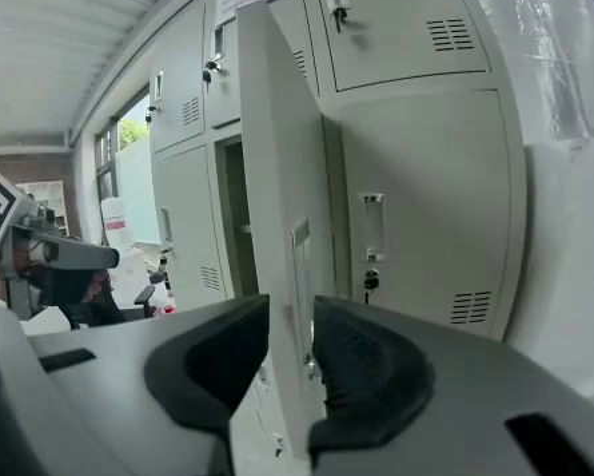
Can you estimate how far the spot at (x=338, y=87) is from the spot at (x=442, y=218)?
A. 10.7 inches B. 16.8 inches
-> A.
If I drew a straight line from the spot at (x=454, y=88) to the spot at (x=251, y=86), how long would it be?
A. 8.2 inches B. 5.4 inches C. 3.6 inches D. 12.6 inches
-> D.
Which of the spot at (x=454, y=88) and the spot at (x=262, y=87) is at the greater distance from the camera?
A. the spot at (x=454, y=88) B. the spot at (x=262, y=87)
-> A.
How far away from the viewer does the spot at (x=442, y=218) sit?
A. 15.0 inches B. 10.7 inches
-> B.
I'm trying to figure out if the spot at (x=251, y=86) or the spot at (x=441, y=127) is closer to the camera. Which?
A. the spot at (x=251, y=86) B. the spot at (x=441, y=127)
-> A.
